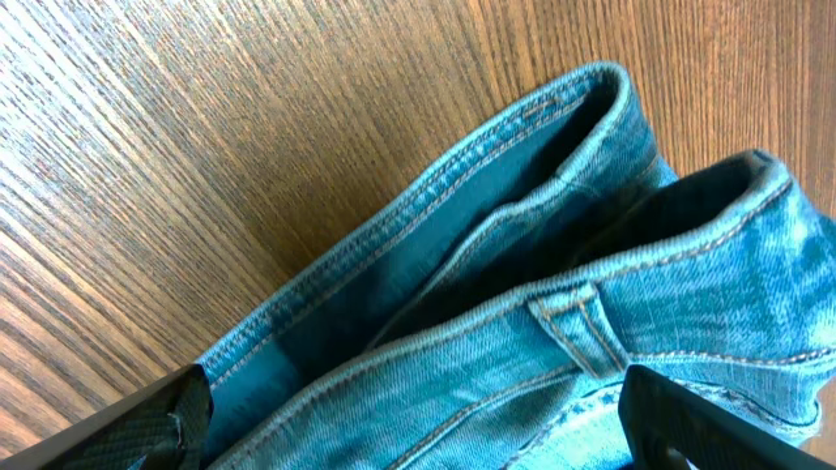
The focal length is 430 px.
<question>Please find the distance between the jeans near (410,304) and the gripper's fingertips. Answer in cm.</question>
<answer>3.8 centimetres</answer>
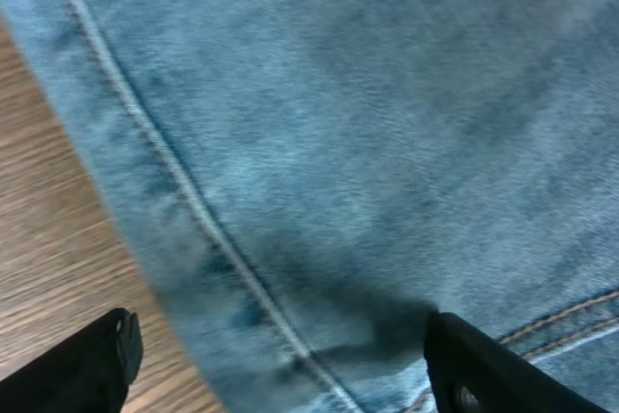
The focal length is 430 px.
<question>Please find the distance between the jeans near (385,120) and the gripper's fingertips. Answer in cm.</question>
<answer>6.4 centimetres</answer>
